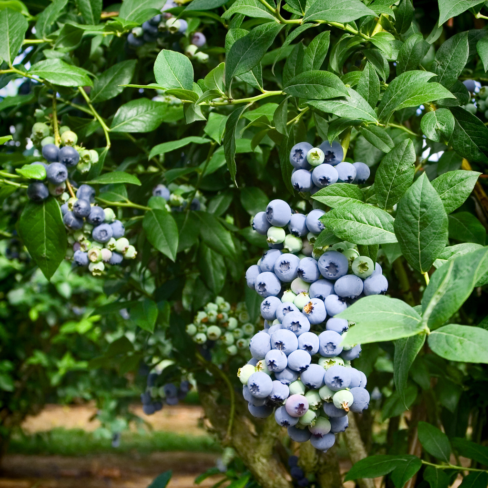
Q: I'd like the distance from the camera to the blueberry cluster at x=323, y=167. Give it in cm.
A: roughly 46cm
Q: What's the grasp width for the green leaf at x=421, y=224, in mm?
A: roughly 29mm
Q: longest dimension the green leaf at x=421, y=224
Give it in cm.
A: roughly 5cm
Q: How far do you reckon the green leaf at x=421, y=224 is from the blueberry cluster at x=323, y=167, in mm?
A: roughly 77mm
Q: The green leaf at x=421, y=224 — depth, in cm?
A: roughly 41cm
